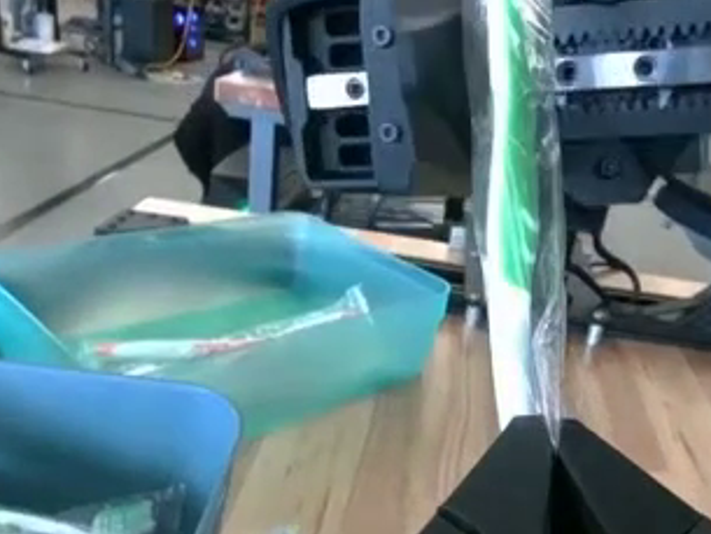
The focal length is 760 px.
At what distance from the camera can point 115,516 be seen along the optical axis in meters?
0.34

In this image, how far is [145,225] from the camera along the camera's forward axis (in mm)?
722

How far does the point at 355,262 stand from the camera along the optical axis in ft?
2.00

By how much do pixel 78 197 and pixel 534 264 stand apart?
375.8cm

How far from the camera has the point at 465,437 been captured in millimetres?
477

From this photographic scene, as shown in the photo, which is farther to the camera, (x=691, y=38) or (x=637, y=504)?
(x=691, y=38)

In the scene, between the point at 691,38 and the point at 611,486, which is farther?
the point at 691,38

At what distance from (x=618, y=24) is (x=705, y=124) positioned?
0.04 metres

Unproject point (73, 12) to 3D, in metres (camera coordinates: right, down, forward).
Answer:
(-1.984, -1.809, 5.983)

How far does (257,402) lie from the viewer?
0.46 metres

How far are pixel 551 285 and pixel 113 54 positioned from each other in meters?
6.27

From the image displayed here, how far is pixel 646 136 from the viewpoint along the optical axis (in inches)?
7.97

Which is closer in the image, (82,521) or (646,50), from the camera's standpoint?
(646,50)

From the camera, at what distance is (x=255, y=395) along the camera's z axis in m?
0.46

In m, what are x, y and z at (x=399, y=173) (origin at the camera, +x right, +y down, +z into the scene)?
(0.012, -0.024, 0.200)

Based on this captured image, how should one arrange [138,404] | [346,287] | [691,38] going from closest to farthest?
[691,38]
[138,404]
[346,287]

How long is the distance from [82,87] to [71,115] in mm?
624

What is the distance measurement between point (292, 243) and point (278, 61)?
1.408 feet

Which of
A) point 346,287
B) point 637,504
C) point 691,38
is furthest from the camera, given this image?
point 346,287

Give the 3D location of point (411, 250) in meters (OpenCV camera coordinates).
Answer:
(0.061, -0.016, 0.797)

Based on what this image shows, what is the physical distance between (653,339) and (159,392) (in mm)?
452

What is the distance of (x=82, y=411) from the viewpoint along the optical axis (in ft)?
1.18

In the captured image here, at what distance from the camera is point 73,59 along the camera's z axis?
19.965 feet
